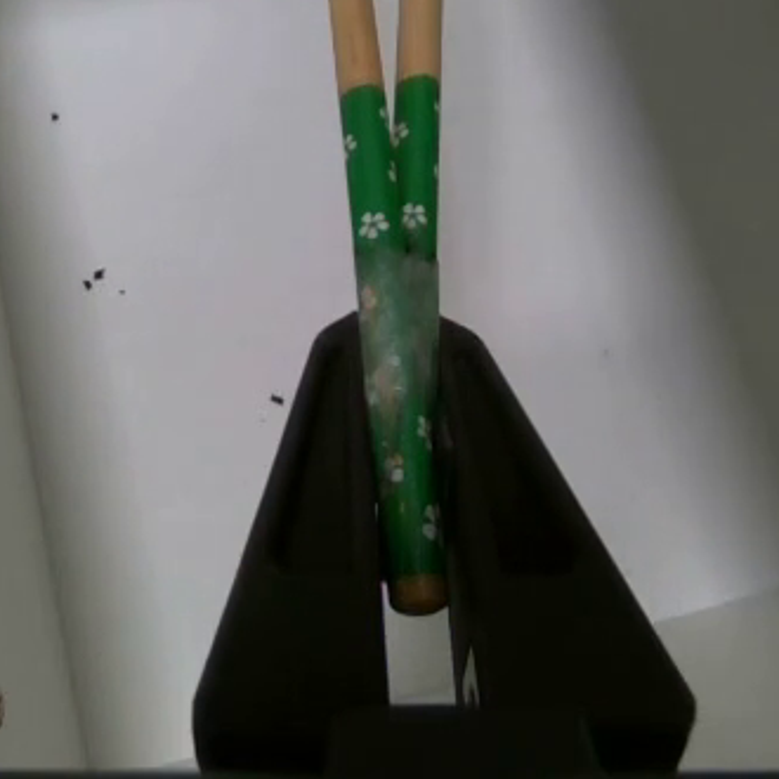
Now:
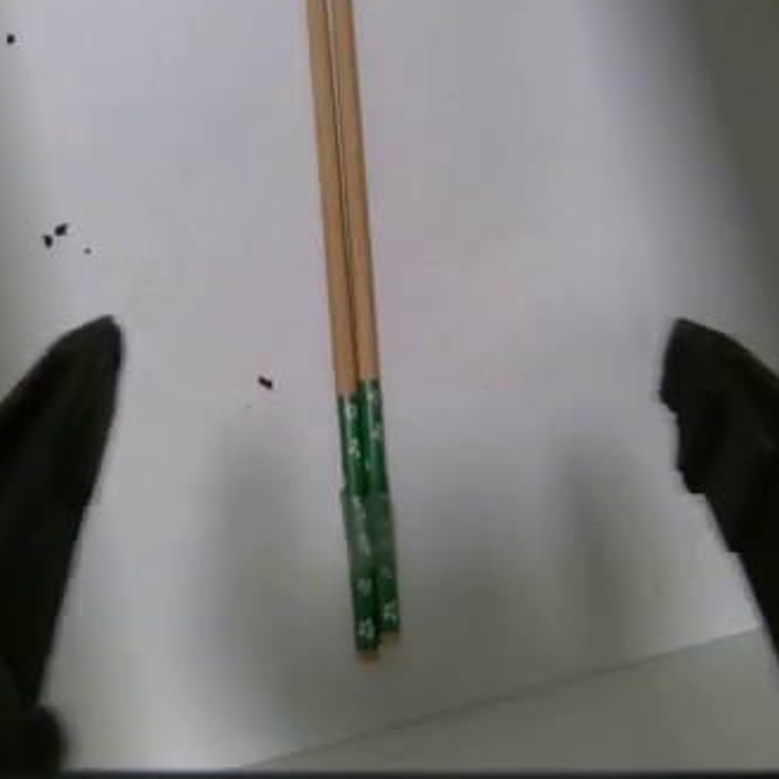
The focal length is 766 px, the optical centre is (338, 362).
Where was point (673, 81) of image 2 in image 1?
[623, 133]
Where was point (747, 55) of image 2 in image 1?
[686, 108]
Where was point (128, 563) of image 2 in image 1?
[160, 561]
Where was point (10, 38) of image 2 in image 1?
[54, 117]
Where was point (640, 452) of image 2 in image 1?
[608, 453]
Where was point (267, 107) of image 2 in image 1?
[273, 167]
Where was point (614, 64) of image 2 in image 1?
[571, 121]
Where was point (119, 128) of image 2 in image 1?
[147, 189]
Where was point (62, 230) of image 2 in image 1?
[100, 274]
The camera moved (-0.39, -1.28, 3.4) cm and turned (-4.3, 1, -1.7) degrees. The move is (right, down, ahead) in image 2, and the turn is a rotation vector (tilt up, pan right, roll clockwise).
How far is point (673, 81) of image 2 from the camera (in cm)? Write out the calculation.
Match in image 1: (623, 133)
Lens distortion: small
With the camera's turn undone = (623, 133) rotated by (4.3, -1, 1.7) degrees = (623, 79)
Shift in x = 623 - 673 = -50 px
Pixels from centre = 623 - 338 = 285 px
Depth = (focal length * move right - pixels from centre * move ahead) / shift = (766 * (-0.39) - 285 * 3.4) / (-50) = (-298.74 - 969) / (-50) = -1267.74 / (-50) = 25.4 cm
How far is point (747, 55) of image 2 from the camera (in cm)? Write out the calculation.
Match in image 1: (686, 108)
Lens distortion: small
With the camera's turn undone = (686, 108) rotated by (4.3, -1, 1.7) degrees = (688, 55)
Shift in x = 688 - 747 = -59 px
Pixels from centre = 688 - 338 = 350 px
Depth = (focal length * move right - pixels from centre * move ahead) / shift = (766 * (-0.39) - 350 * 3.4) / (-59) = (-298.74 - 1190) / (-59) = -1488.74 / (-59) = 25.2 cm
